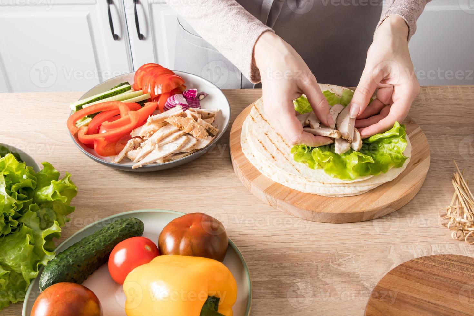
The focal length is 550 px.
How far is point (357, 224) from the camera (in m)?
0.711
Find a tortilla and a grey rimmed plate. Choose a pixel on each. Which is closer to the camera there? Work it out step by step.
Tortilla: pixel (294, 171), depth ~ 73.7 cm
Grey rimmed plate: pixel (206, 103), depth ~ 88.0 cm
Depths: 73.7 < 88.0
Answer: tortilla
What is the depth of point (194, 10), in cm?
78.3
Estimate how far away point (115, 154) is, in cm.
78.8
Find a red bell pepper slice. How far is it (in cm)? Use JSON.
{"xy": [94, 110], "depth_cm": 82.1}
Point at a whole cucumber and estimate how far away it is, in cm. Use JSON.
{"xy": [88, 253], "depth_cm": 62.1}
